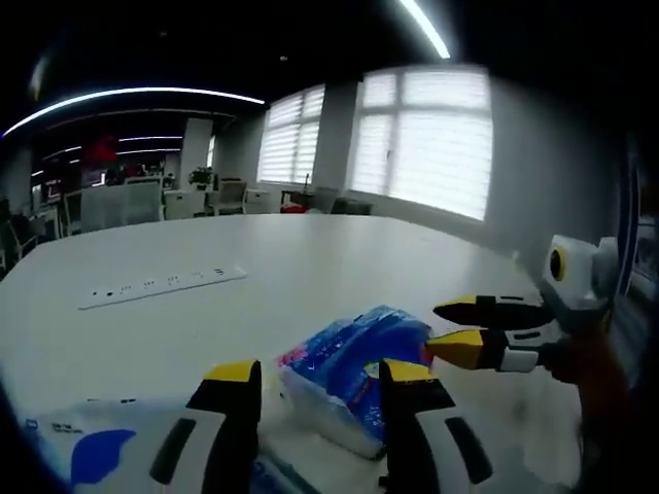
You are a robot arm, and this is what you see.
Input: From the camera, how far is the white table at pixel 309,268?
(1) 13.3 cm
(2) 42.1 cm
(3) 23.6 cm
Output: 2
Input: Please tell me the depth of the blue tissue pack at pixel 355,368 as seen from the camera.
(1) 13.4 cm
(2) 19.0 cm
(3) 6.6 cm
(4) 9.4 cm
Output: 1
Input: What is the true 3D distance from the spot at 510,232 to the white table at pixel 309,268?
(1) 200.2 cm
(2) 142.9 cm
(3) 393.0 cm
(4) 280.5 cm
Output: 1
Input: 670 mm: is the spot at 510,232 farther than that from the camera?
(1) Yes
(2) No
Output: 1
